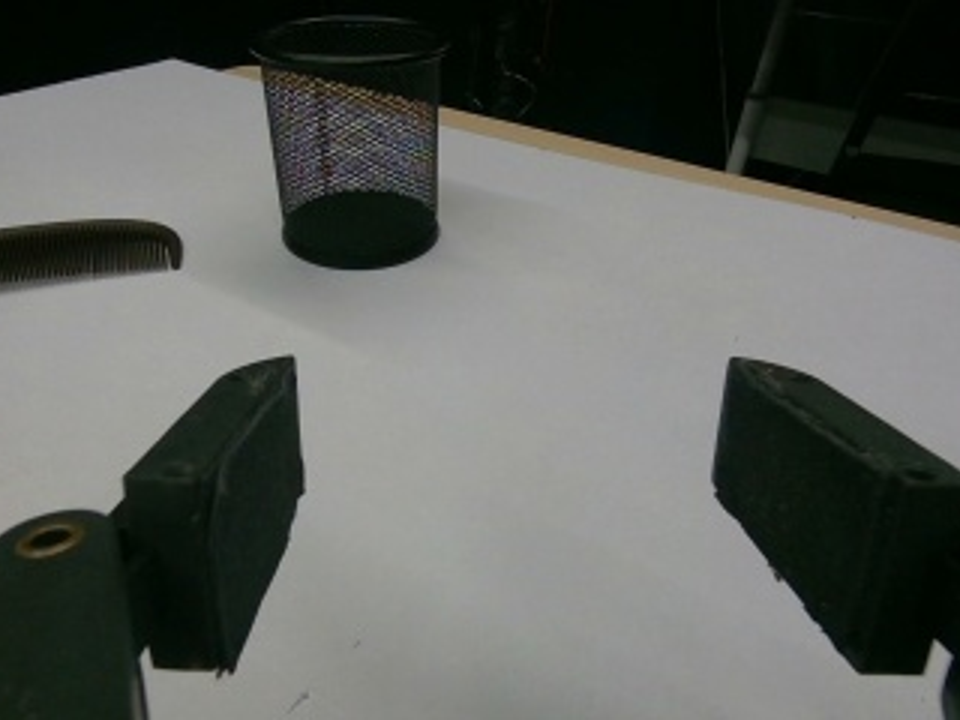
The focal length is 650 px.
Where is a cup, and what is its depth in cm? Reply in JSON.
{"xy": [352, 142], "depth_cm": 28.2}
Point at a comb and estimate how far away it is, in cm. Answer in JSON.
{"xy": [43, 253], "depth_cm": 31.1}
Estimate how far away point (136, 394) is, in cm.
24.2
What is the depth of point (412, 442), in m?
0.227
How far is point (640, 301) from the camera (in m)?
0.304
